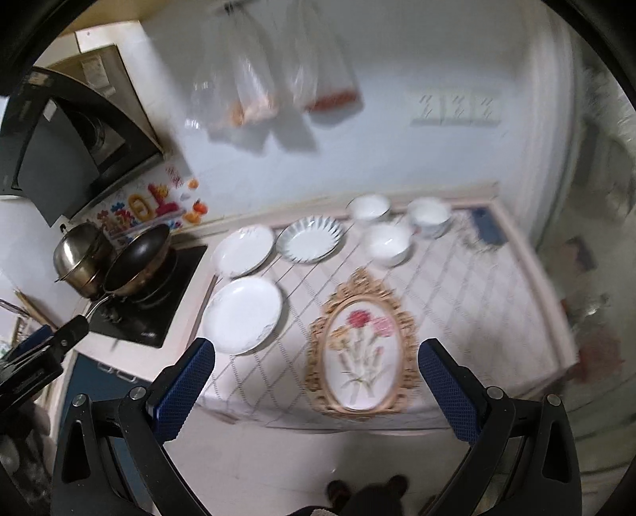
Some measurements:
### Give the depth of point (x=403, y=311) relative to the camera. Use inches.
18.4 inches

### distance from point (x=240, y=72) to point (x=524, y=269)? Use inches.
30.9 inches

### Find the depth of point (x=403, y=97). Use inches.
17.9 inches

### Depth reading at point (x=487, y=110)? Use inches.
16.5 inches

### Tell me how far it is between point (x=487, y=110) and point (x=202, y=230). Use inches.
39.7 inches

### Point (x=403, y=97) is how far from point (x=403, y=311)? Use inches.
19.8 inches

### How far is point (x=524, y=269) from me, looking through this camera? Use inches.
16.9 inches

